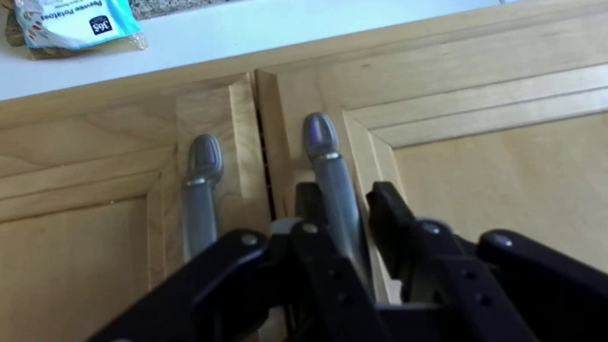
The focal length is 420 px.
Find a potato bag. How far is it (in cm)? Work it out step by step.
Pixel: (72, 12)
Opposite edges: (17, 21), (128, 0)
Span in pixels = √((128 - 17)² + (21 - 0)²) = 113 px
Actual span ≈ 16.0 cm
Distance from the camera = focal length · actual span / span in pixels = 420 · 16.0 / 113 = 59.5 cm
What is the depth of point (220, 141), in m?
0.20
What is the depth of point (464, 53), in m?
0.20
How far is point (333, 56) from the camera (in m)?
0.22
